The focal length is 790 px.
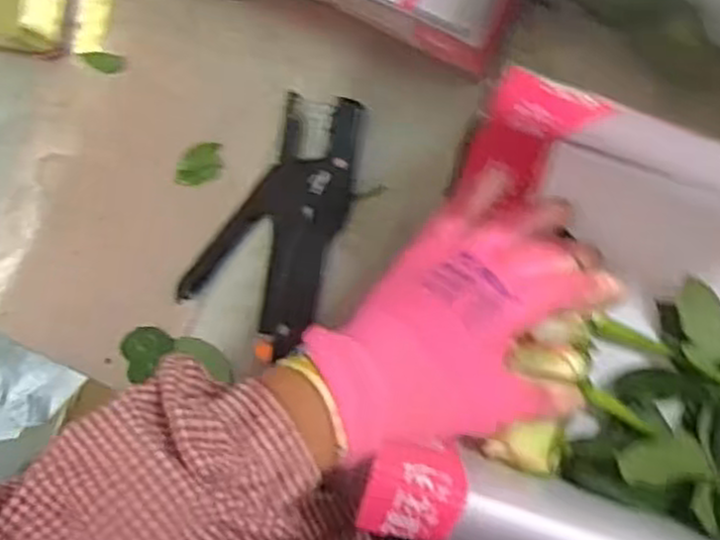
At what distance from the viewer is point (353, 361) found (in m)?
0.371

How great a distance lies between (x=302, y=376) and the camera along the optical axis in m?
0.364

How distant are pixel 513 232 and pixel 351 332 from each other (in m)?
0.107

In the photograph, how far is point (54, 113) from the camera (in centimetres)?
56.5

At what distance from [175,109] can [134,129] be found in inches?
1.28

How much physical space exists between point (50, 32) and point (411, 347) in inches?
13.82

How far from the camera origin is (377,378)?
36.4 centimetres

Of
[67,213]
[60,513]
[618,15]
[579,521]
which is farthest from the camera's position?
[67,213]

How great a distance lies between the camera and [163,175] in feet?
1.819

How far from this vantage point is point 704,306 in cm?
43.4

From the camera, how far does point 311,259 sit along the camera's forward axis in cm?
51.9

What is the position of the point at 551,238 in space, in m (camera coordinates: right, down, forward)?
(0.105, -0.017, 0.430)

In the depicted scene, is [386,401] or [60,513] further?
[386,401]

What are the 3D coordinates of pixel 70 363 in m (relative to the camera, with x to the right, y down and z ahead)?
(-0.200, 0.064, 0.551)

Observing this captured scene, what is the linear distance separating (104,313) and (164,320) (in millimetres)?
43

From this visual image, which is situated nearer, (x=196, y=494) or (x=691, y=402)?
(x=196, y=494)

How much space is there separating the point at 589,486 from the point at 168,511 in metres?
0.227

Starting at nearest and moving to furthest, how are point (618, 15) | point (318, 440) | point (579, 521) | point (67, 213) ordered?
point (318, 440) → point (579, 521) → point (618, 15) → point (67, 213)

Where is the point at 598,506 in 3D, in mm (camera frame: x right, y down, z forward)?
(124, 123, 410)

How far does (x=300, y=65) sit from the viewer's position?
0.534m

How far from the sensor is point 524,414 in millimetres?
395

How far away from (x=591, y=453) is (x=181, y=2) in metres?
0.397

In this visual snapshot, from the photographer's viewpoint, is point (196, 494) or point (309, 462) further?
point (309, 462)
